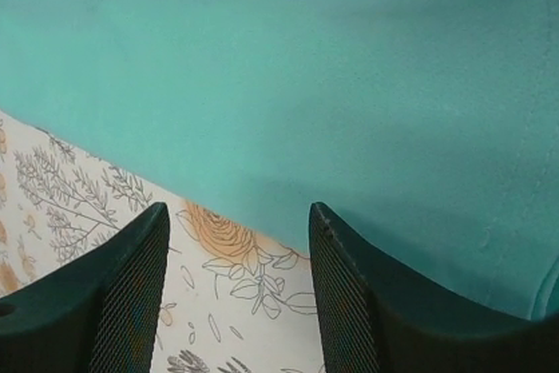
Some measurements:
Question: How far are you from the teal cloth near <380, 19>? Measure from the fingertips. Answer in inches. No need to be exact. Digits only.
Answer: 3

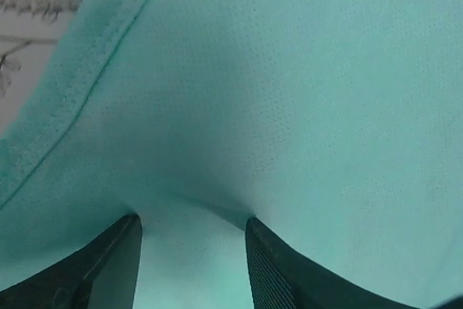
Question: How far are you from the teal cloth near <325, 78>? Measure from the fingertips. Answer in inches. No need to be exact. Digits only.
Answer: 3

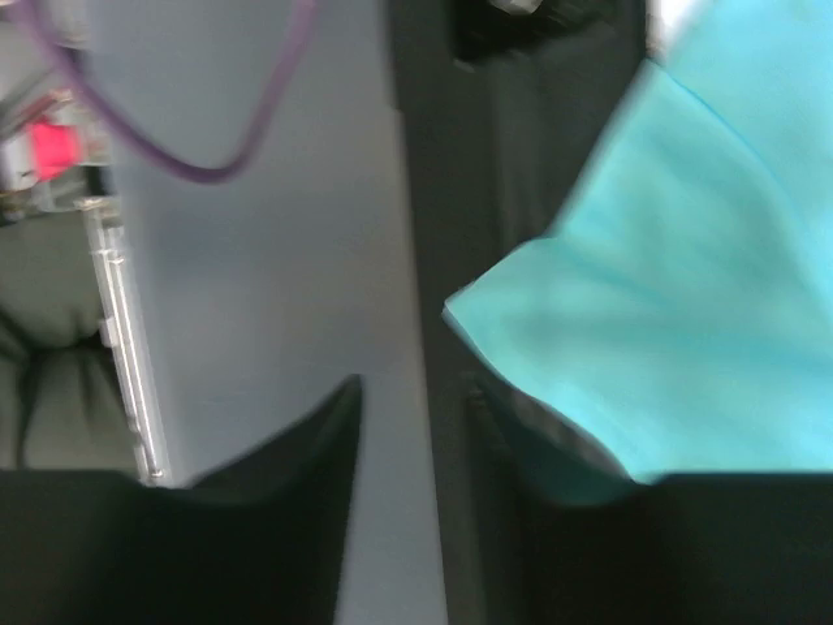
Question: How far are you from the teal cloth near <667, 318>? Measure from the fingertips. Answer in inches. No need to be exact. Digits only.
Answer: 4

